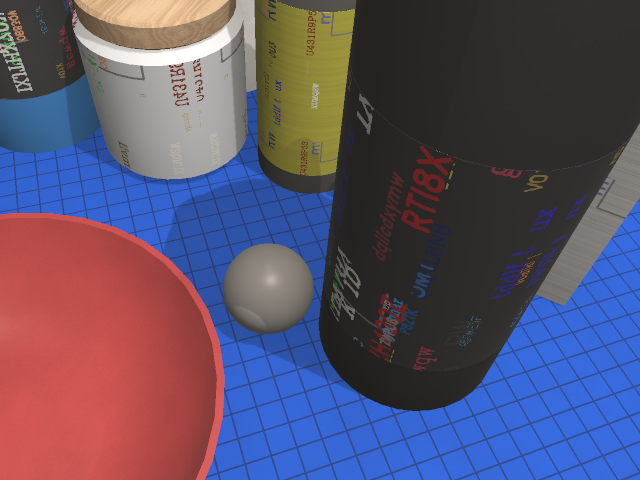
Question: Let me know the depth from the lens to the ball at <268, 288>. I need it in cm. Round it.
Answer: 27

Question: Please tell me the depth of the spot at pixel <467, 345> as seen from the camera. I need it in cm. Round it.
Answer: 23

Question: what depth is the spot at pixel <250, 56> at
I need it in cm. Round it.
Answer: 39

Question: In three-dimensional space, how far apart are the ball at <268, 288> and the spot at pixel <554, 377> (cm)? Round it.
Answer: 14

